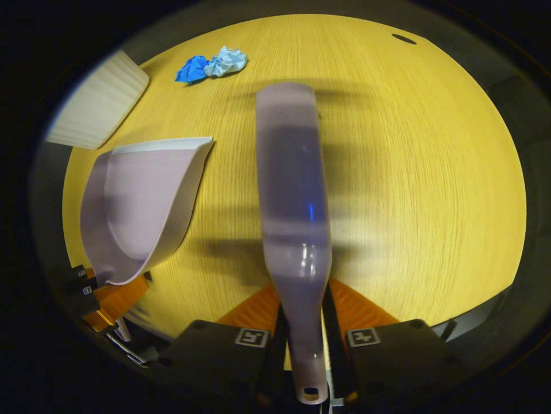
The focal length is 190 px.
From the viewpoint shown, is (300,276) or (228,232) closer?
(300,276)

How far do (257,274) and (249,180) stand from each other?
8.3cm

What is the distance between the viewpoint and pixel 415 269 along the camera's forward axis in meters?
0.112

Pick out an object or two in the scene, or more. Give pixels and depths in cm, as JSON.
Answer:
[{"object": "small broom", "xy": [293, 190], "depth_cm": 8.4}]

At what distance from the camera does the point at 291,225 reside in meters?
0.084

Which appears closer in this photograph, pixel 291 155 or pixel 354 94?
pixel 291 155

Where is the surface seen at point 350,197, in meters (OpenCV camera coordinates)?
(0.055, -0.008, 0.125)

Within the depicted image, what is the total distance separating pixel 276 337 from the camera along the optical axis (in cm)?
6.8

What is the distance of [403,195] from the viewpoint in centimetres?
11.7

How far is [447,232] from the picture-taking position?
0.107m

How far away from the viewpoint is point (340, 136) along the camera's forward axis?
4.99 inches

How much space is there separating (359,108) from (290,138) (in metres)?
0.093

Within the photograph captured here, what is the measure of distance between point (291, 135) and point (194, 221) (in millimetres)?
113

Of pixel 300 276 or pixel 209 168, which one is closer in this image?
pixel 300 276

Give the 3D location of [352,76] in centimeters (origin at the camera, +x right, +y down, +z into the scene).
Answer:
(6.8, -14.8, 12.3)

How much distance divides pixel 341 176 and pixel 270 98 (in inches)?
3.13

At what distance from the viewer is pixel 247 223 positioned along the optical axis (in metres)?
0.139

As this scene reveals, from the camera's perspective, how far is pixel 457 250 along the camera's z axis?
103mm
